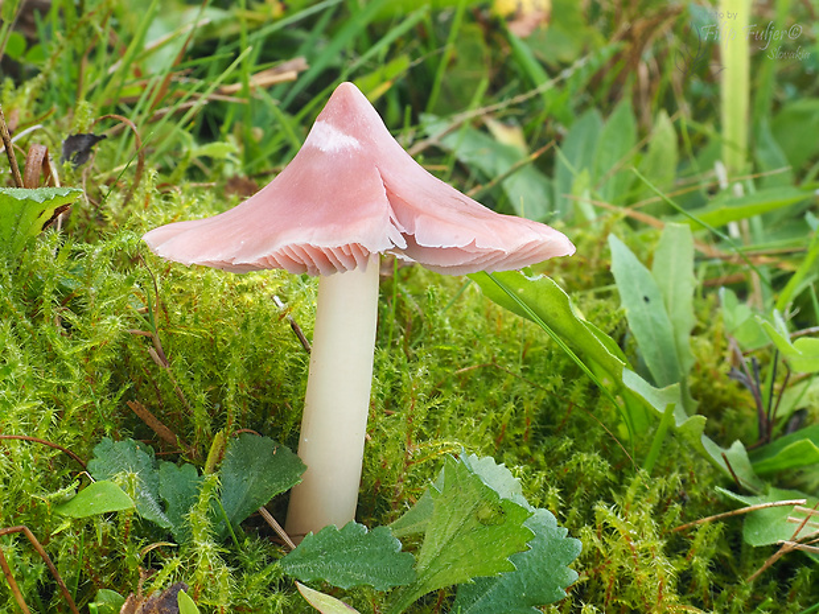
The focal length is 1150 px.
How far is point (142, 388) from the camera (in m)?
0.20
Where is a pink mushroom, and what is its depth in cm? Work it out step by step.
Pixel: (342, 250)
Endpoints: (295, 535), (378, 115)
Size in the image = √((378 − 295)² + (535 − 115)²) = 428 px
Real size ≈ 6.5 cm
Depth = focal length × real size / size in the image = 1150 × 6.5 / 428 = 17.5 cm
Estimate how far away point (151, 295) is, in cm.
20.9
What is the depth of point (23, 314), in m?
0.20
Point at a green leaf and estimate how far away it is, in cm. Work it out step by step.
Pixel: (645, 314)
Endpoints: (614, 235), (671, 383)
Size in the image = √((671 − 614)² + (383 − 235)²) = 159 px
Real size ≈ 3.3 cm
Depth = focal length × real size / size in the image = 1150 × 3.3 / 159 = 23.9 cm
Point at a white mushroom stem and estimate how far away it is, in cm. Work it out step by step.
Pixel: (336, 403)
Endpoints: (317, 530), (373, 255)
Size in the image = √((373 − 317)² + (530 − 255)²) = 281 px
Real size ≈ 4.6 cm
Depth = focal length × real size / size in the image = 1150 × 4.6 / 281 = 18.8 cm
